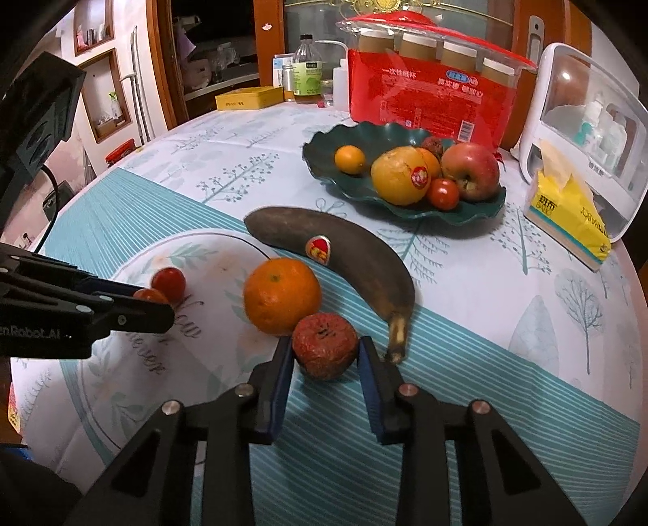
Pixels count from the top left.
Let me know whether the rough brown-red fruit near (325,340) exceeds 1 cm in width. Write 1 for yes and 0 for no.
1
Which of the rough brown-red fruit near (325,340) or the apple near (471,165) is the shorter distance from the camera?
rough brown-red fruit
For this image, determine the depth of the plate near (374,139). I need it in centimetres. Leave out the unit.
31.2
